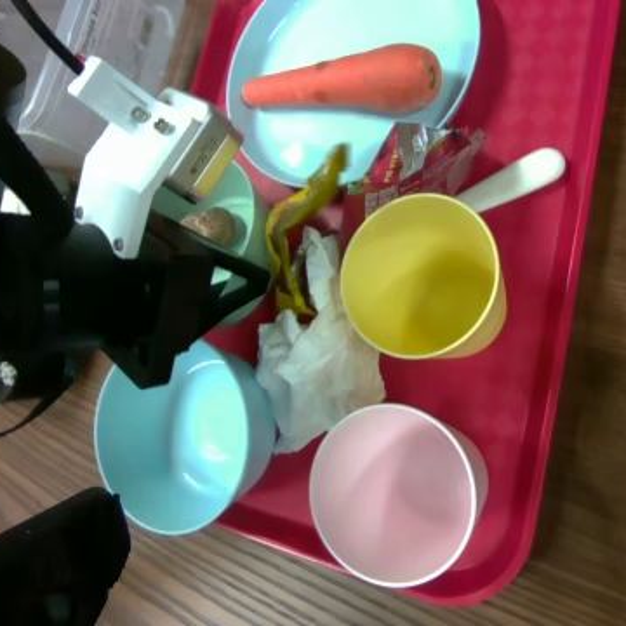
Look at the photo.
Does the right half of the photo contain less or more of the red tray near x=536, y=96 than the left half? -> more
Printing this photo line by line beginning at the top, would the yellow cup near x=423, y=296 start printing later than the pink cup near x=400, y=472? -> no
Imagine arms parked at each side of the frame. Which arm, right or left, would need to stretch more to reach the red tray near x=536, y=96? -> left
If the robot grabbed at the view's centre and missed the yellow cup near x=423, y=296, which way should the next attempt move, left or right? -> right
If the yellow cup near x=423, y=296 were knocked directly away from the tissue near x=319, y=376, would it slide toward the right or left edge of the picture? -> right
